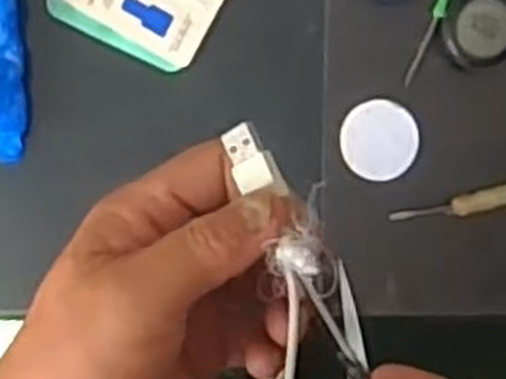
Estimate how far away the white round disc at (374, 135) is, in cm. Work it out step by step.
Edges: (379, 98), (379, 182)
Physical size ≈ 5.3 cm
Apparent size = 182 − 98 = 84 px
Focal length ≈ 1000 px
Distance from the camera = focal length × physical size / apparent size = 1000 × 5.3 / 84 = 63.1 cm
